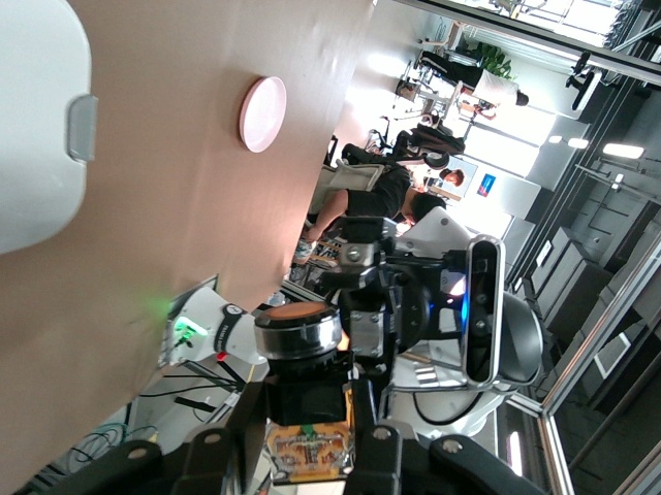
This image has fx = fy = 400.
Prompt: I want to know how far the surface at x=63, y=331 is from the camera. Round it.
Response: Roughly 68cm from the viewpoint.

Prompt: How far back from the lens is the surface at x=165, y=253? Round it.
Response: Its depth is about 86cm.

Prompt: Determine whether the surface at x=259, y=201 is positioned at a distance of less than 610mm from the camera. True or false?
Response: false

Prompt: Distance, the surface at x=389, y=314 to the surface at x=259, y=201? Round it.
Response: Around 95cm, point to point.

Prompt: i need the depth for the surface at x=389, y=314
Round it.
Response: It's roughly 31cm from the lens.

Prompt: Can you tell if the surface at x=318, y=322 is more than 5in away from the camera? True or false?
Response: true

